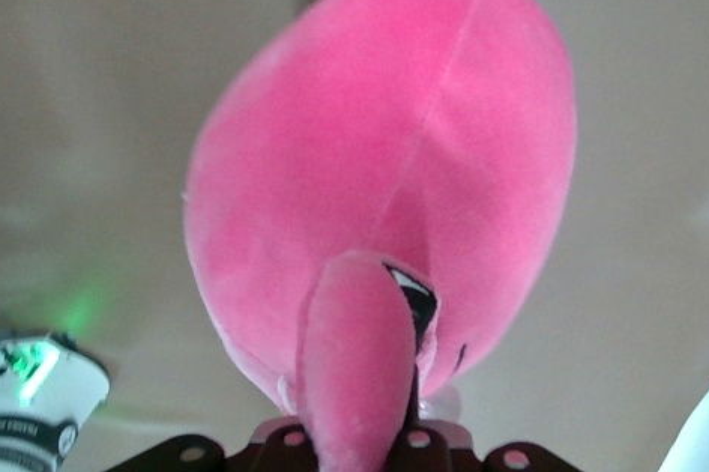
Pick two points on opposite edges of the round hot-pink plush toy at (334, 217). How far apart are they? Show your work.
Real span ≈ 13.7 cm
Edge pixels: (199, 139), (511, 320)
Apparent span = √((511 - 199)² + (320 - 139)²) = 361 px
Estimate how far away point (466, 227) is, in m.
0.193
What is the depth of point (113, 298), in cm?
82.7
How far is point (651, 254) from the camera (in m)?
0.740
